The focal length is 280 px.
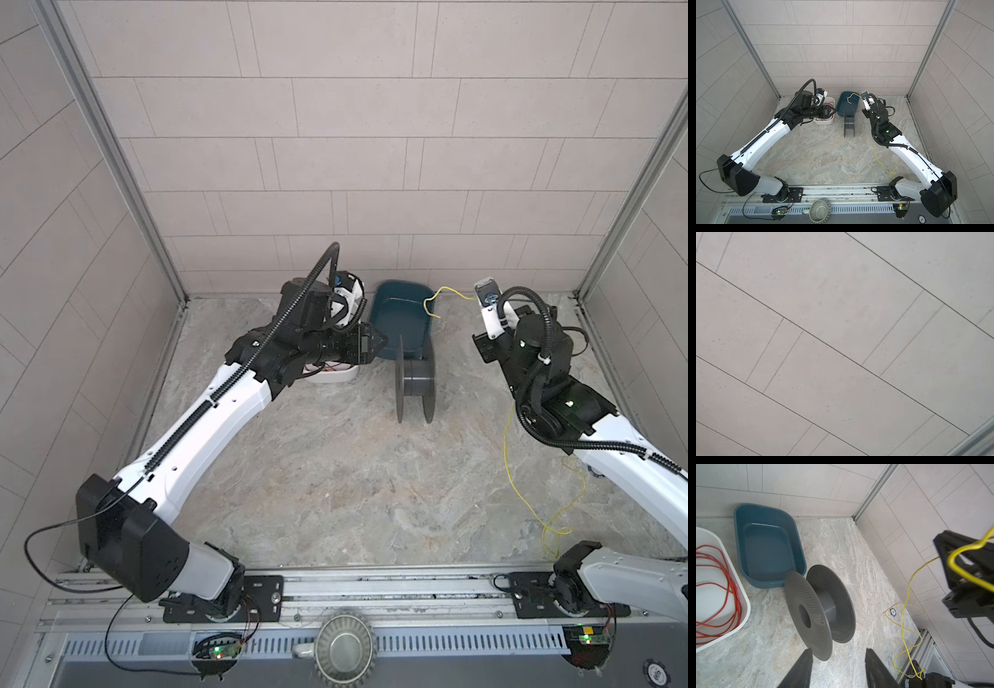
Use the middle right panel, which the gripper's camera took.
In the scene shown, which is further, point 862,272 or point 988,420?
point 988,420

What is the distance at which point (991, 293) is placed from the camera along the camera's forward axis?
512 millimetres

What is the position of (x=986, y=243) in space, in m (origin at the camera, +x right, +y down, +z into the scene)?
(0.165, -0.113, 0.484)

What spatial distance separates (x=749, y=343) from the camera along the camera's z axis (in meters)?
0.465

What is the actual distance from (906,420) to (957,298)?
201 mm

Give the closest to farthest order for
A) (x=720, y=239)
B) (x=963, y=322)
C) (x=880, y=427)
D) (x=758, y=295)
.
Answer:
(x=720, y=239)
(x=758, y=295)
(x=963, y=322)
(x=880, y=427)

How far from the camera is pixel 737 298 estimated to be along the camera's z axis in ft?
1.434

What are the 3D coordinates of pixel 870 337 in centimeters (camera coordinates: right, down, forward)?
(3.3, -0.6, 50.1)

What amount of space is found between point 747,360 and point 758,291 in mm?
110

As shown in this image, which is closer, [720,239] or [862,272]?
[720,239]

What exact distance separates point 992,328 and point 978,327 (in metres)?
0.019

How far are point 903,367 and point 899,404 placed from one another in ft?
0.221

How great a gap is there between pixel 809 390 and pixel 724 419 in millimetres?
174

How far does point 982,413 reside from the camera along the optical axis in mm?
585

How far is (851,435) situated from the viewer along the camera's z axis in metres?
0.563

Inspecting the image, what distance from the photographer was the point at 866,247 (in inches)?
17.87

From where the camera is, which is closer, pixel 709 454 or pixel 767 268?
pixel 767 268

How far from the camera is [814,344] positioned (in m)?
0.487

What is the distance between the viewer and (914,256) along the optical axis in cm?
47.2

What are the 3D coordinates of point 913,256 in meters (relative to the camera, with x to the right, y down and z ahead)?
(0.081, -0.105, 0.471)

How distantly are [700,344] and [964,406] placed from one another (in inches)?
18.28

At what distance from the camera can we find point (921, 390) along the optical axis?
1.808 feet

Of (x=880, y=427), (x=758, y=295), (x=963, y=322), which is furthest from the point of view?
(x=880, y=427)
